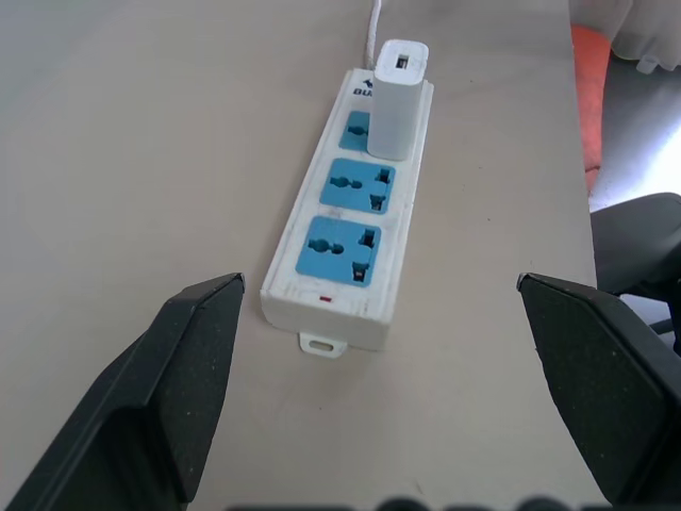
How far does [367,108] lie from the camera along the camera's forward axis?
236 millimetres

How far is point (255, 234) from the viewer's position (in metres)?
0.229

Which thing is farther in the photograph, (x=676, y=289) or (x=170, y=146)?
(x=676, y=289)

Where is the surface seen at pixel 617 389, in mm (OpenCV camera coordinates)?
(45, 21, 67)

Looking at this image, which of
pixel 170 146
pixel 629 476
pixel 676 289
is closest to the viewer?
pixel 629 476

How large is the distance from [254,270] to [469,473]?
134 millimetres

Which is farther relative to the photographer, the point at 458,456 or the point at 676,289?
the point at 676,289

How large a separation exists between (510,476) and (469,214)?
134 millimetres

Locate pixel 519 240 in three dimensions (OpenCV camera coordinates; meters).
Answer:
(0.099, -0.010, 0.231)

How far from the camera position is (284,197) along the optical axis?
24.4cm

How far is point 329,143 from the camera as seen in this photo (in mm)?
221

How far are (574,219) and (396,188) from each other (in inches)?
4.47

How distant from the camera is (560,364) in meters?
0.085

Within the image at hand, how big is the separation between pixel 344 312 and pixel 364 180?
2.78 inches

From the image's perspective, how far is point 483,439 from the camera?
173 mm

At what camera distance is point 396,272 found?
0.588 ft

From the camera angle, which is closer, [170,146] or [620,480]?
[620,480]

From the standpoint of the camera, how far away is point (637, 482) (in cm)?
6.4

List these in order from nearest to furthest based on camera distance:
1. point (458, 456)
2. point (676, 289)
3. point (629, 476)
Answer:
1. point (629, 476)
2. point (458, 456)
3. point (676, 289)

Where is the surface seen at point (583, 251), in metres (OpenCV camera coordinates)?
(0.132, -0.003, 0.227)

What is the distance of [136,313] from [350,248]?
0.107m

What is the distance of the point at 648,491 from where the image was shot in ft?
0.205

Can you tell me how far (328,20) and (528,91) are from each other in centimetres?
17.1
